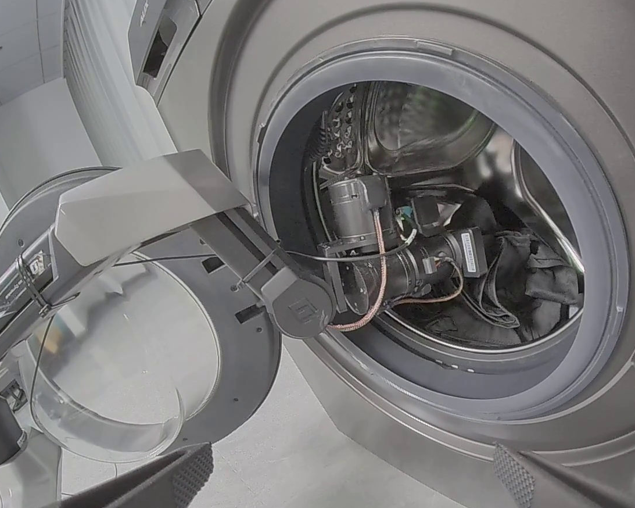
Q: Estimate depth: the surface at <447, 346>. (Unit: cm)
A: 32.7 centimeters
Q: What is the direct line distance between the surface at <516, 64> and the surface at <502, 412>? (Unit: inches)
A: 10.0 inches
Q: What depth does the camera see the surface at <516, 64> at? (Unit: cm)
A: 10.3 centimeters
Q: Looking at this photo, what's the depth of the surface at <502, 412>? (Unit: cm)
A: 20.8 centimeters
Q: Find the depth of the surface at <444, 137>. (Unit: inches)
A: 16.5 inches
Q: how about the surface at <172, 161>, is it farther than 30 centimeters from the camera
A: no
